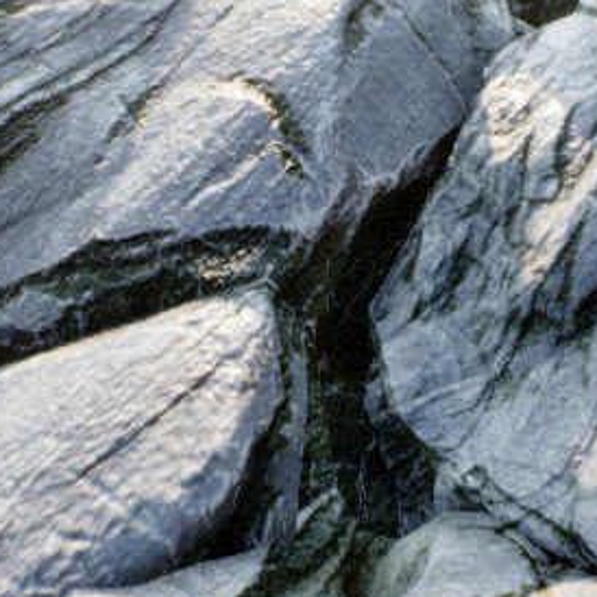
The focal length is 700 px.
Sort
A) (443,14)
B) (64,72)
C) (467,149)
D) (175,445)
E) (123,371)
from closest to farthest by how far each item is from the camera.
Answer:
1. (175,445)
2. (123,371)
3. (467,149)
4. (443,14)
5. (64,72)

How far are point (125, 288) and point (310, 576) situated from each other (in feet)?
10.3

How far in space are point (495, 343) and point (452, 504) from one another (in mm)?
1433

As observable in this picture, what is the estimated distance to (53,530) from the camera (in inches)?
191

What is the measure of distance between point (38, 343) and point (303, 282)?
2.67 m

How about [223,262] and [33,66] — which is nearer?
[223,262]

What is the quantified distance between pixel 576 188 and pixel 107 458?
178 inches

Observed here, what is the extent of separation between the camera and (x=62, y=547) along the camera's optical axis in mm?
4751

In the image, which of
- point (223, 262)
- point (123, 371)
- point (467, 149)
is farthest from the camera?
point (467, 149)

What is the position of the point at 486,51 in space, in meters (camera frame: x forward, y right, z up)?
(8.54, 2.47, 3.24)

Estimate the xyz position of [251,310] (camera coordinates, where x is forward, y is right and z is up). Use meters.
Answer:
(5.58, -0.33, -0.06)

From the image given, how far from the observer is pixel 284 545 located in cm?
526

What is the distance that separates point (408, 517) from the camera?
6763 millimetres

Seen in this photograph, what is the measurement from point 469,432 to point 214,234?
2.86m

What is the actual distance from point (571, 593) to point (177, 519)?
2574 millimetres

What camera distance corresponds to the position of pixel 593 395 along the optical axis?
17.8 ft

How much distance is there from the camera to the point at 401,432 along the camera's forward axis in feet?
22.4

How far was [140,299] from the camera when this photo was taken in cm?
686

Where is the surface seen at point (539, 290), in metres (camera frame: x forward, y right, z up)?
(6.06, 2.18, 0.07)

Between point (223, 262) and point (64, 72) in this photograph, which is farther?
point (64, 72)

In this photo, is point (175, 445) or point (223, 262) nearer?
point (175, 445)

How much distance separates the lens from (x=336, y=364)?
24.3ft

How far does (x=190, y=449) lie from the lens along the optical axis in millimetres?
4929
